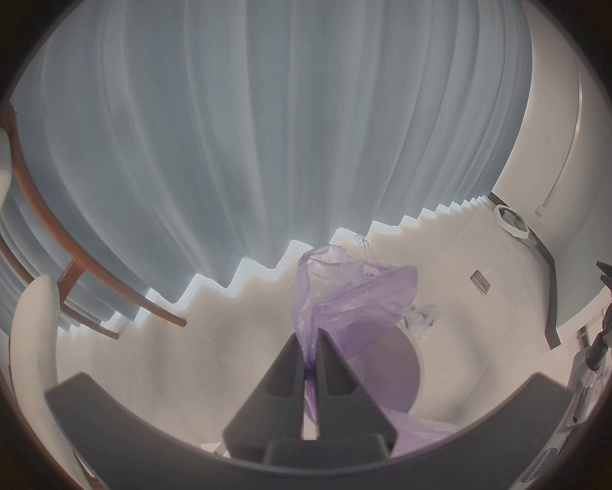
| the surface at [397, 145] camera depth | 404mm. |
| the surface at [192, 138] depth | 259mm. |
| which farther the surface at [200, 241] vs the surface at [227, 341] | The surface at [227, 341]. |
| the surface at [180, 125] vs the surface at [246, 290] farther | The surface at [246, 290]. |
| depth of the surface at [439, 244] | 730mm. |
